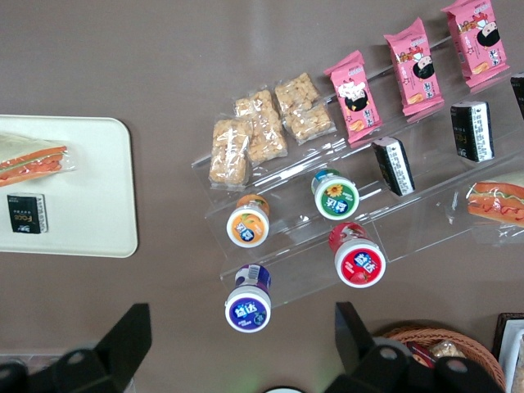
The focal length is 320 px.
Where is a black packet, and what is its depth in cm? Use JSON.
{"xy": [392, 165], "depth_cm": 41.5}
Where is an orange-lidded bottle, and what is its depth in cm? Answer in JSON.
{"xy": [248, 222], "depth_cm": 41.0}
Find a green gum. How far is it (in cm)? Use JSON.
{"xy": [336, 196], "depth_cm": 39.8}
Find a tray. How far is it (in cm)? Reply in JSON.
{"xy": [90, 180], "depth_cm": 58.5}
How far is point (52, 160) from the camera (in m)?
0.56
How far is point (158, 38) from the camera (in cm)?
52.3
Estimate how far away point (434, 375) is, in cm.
9.2
